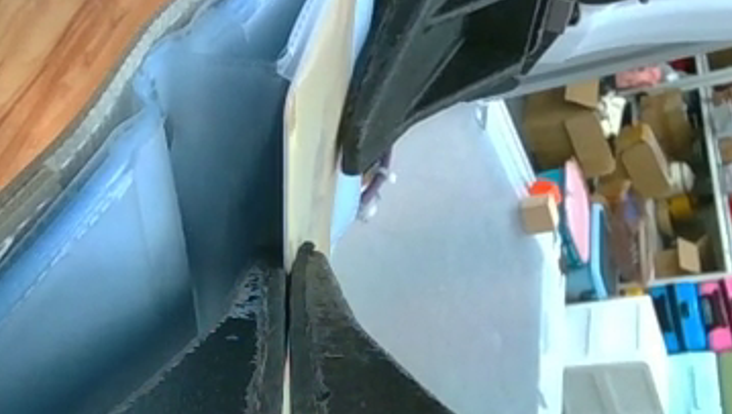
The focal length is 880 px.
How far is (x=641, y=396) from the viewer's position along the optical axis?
381.9cm

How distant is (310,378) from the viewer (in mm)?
90

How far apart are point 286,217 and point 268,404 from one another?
48mm

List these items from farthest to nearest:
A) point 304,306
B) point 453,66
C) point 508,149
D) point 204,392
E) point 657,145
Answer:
point 657,145
point 508,149
point 453,66
point 304,306
point 204,392

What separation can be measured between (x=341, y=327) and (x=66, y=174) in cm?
3.7

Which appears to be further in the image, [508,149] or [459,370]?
[508,149]

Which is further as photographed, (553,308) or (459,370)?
(553,308)

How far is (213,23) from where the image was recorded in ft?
0.39

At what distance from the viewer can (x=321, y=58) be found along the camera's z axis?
0.14m

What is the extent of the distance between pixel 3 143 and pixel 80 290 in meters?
0.22

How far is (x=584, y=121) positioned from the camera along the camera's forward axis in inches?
167.08

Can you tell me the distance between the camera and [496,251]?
806mm

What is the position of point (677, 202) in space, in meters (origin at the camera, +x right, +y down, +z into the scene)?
(1.590, -0.027, 4.654)

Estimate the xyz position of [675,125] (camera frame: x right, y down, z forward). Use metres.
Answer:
(1.655, -0.444, 4.851)

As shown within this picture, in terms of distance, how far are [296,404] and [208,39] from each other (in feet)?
0.18

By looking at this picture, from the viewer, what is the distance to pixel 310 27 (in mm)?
129

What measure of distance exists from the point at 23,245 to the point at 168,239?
0.092 feet

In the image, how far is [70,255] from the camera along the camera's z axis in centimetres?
9.7

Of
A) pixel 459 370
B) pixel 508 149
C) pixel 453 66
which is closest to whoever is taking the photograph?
pixel 453 66

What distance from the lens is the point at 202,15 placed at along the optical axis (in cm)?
11.7

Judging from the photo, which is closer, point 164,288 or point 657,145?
point 164,288

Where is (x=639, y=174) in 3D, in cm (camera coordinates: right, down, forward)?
(133.1, -16.5, 443.4)
